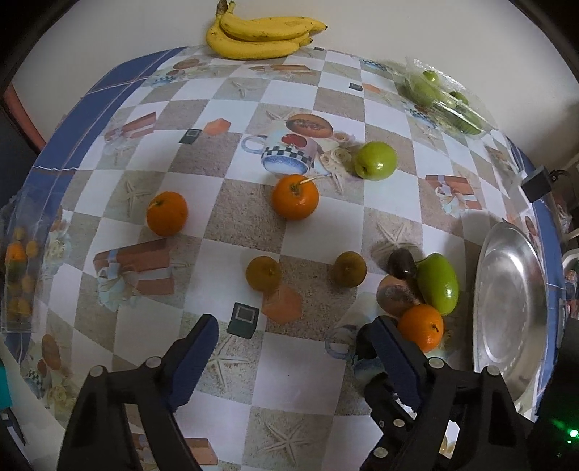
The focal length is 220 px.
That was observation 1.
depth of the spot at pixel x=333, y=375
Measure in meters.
~0.153 meters
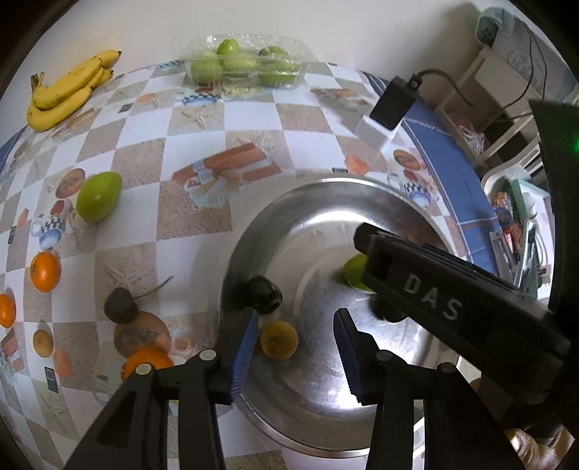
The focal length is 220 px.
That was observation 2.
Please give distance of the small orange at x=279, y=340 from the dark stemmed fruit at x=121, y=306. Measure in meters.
~0.117 meters
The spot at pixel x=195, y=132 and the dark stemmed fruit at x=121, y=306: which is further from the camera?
the spot at pixel x=195, y=132
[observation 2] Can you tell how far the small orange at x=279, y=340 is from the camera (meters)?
~0.139 meters
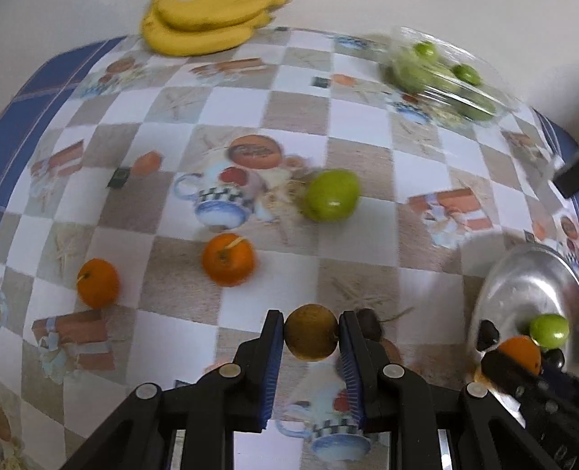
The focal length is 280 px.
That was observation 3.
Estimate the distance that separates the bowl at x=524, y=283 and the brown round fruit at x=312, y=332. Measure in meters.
~0.254 meters
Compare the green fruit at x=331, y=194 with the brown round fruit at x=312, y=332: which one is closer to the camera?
the brown round fruit
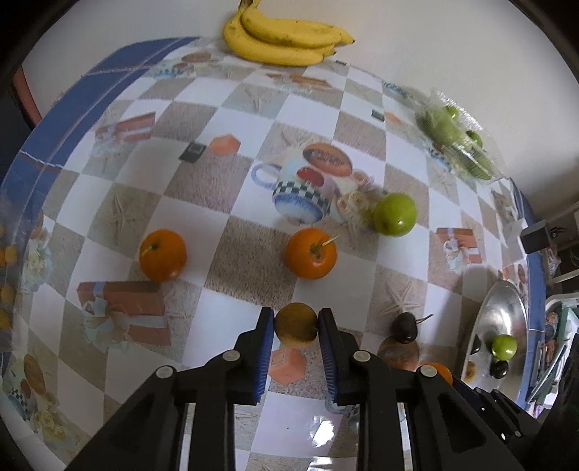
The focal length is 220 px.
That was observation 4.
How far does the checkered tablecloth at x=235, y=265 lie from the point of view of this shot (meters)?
~0.165 meters
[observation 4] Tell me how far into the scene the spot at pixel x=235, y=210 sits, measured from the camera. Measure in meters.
~0.176 meters
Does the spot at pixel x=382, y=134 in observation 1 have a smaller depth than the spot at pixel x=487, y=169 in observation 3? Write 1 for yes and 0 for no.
1
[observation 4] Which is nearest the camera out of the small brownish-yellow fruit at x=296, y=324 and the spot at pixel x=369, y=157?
the small brownish-yellow fruit at x=296, y=324
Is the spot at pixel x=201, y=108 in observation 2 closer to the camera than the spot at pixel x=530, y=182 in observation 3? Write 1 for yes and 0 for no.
1
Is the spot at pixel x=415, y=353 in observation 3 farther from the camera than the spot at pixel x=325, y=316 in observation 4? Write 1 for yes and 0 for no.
1
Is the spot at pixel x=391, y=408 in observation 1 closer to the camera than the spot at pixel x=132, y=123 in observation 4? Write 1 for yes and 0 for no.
1
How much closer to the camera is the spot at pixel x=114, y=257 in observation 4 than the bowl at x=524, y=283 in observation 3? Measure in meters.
0.067 meters
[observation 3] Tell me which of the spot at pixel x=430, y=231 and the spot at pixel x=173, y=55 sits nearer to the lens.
the spot at pixel x=430, y=231
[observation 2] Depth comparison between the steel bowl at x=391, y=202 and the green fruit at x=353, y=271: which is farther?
the steel bowl
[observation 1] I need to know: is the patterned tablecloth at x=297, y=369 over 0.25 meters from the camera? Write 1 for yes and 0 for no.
0
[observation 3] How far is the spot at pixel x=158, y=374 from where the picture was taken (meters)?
~0.167 meters
